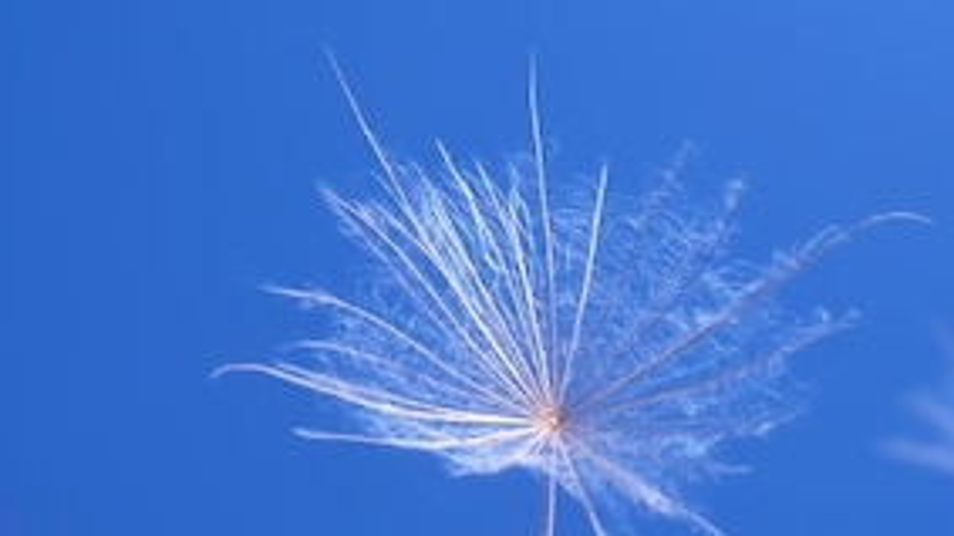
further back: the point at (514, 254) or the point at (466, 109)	the point at (466, 109)
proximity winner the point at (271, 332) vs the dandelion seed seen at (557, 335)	the dandelion seed seen at (557, 335)
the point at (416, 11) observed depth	133mm
